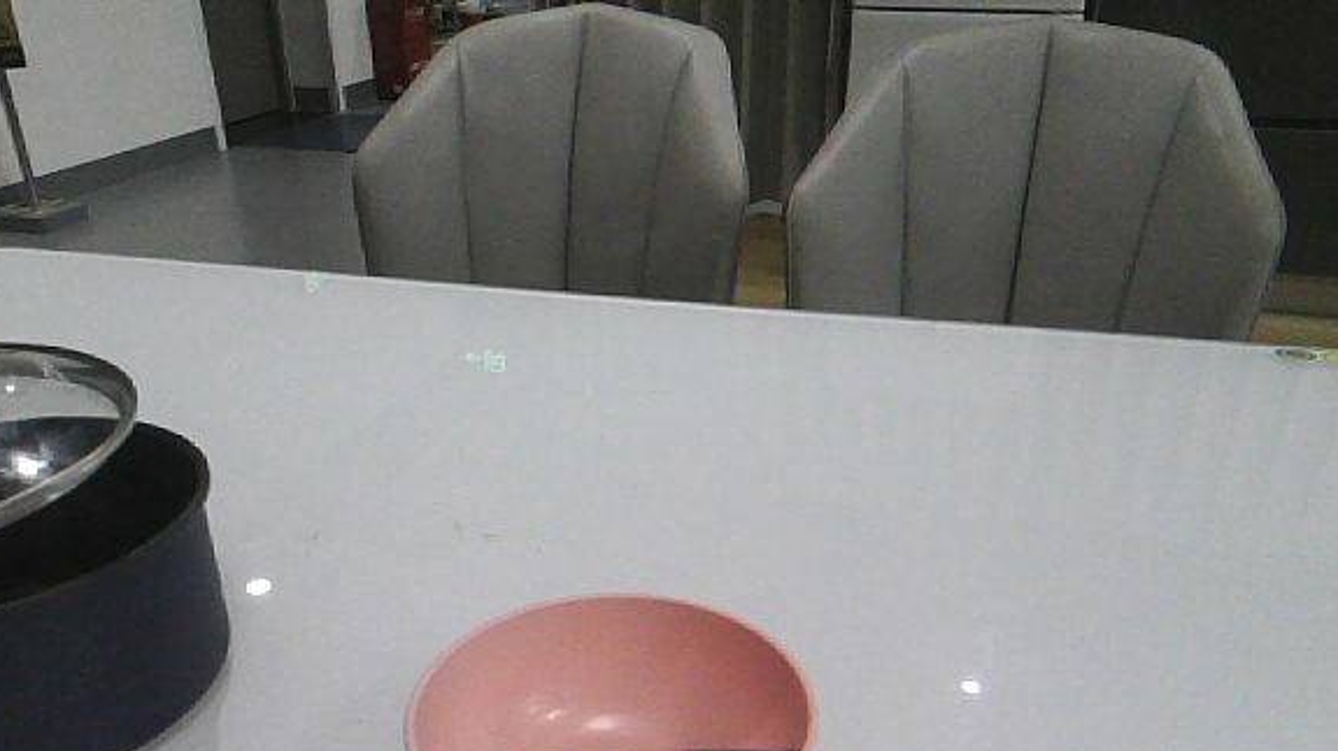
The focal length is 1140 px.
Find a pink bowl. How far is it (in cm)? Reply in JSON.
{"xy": [620, 680], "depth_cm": 43.4}
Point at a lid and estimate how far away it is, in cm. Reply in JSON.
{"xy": [15, 424], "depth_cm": 45.4}
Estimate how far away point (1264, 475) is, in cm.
64.5
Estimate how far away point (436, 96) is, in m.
1.38
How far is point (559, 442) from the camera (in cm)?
69.8
